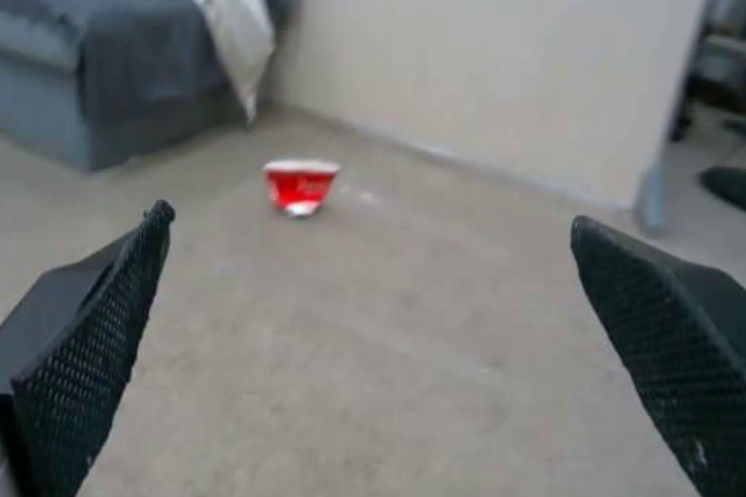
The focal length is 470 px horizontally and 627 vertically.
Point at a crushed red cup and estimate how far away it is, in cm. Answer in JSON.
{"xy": [298, 181], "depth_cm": 98.9}
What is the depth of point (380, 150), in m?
1.384
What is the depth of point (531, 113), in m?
1.312
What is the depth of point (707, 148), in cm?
199.0
